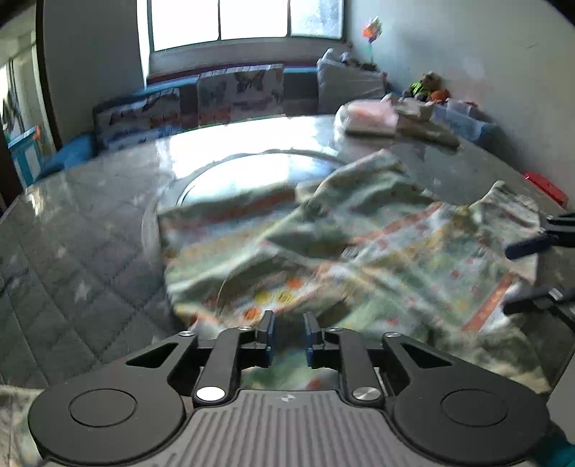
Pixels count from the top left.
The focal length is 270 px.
### Checking: how far is the crumpled pale-green garment at x=359, y=244 from the spot at pixel x=156, y=305?
About 18.8 centimeters

### Give me the depth of the spot at pixel x=330, y=238.
About 24.7 centimeters

### What is the depth value of the crumpled pale-green garment at x=359, y=244?
About 24.3 centimeters

### Depth reading at the glossy table at x=90, y=223?
About 29.0 centimeters

### Tell me the distance from the camera to the spot at pixel x=156, y=305.
About 20.0 centimeters

### The spot at pixel x=404, y=78 is how far from the camera?
About 180.4 centimeters

### I need the actual distance from the spot at pixel x=390, y=249 to the glossy table at x=90, y=223, not the on-screen one.
About 37.3 centimeters

